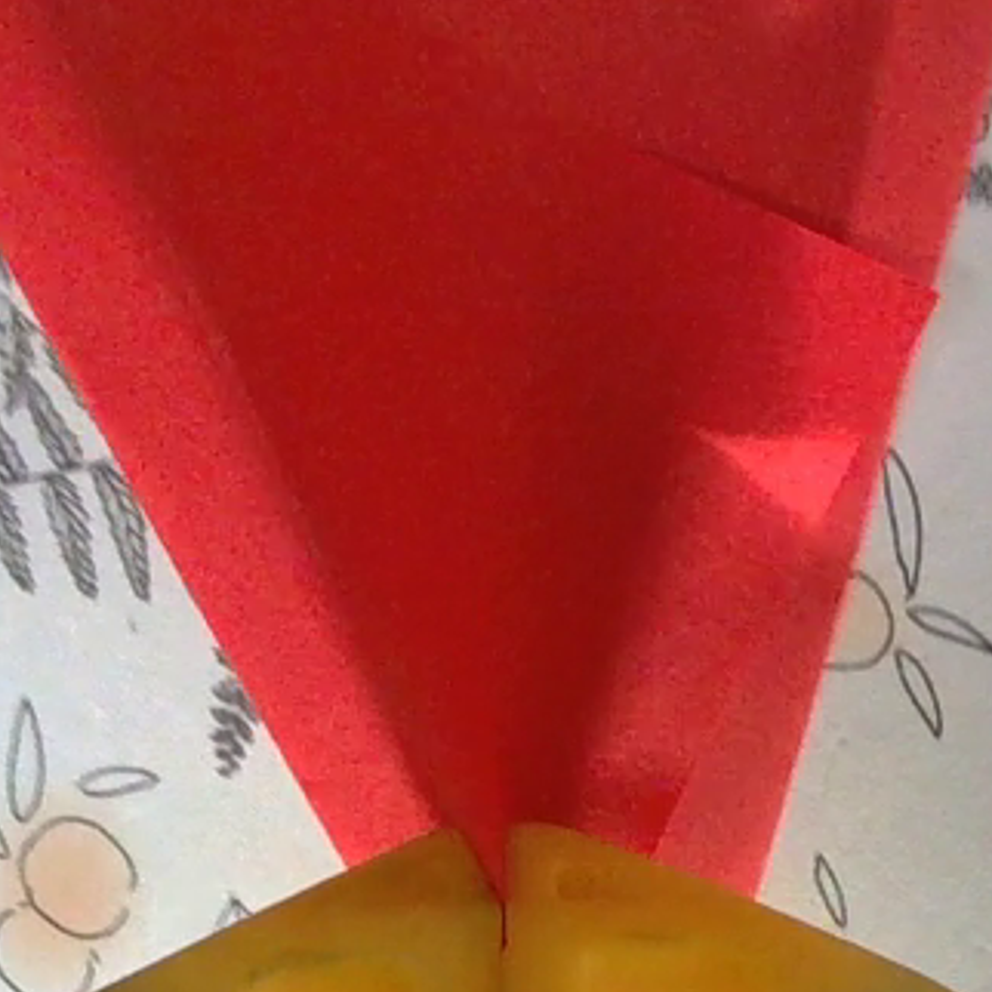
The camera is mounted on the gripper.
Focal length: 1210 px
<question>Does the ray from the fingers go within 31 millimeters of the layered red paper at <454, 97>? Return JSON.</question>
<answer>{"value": false}</answer>
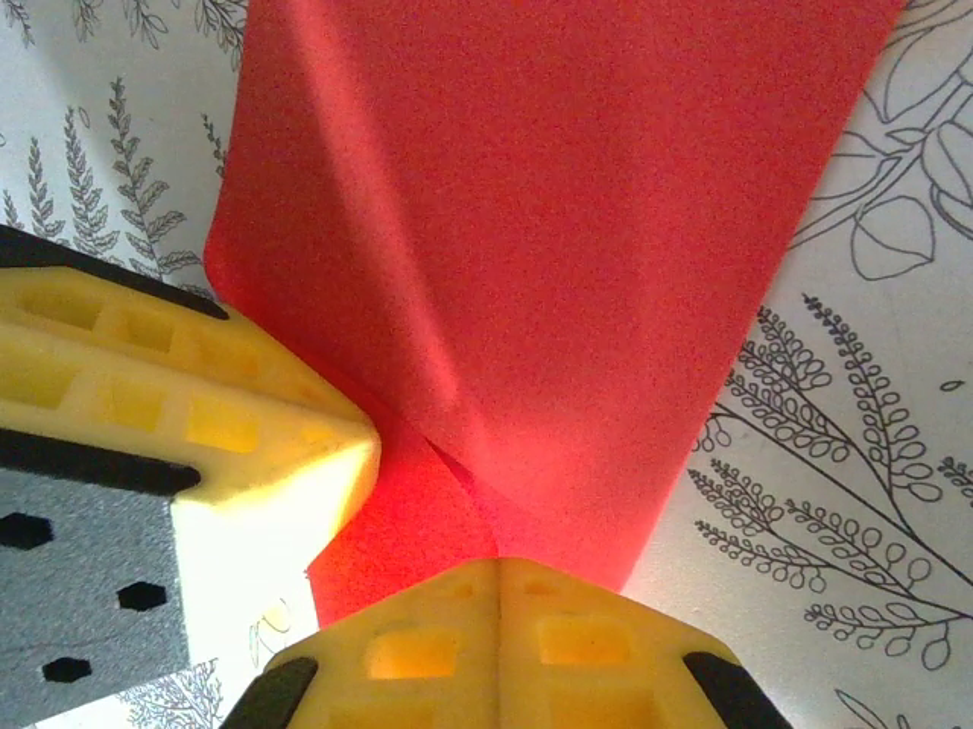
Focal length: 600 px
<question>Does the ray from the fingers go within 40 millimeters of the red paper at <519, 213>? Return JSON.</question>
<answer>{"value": false}</answer>
